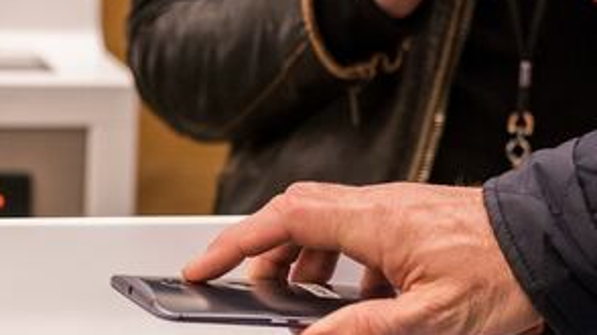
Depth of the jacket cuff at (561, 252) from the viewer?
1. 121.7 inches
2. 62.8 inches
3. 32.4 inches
2. 62.8 inches
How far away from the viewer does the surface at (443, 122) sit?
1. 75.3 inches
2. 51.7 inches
1. 75.3 inches
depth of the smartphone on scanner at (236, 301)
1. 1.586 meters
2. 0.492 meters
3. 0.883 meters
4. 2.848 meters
1. 1.586 meters
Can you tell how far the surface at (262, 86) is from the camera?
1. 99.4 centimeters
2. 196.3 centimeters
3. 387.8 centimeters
2. 196.3 centimeters
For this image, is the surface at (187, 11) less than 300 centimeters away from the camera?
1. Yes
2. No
1. Yes
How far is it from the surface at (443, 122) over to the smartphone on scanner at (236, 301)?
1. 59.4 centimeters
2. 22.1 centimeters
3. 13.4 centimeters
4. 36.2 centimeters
4. 36.2 centimeters
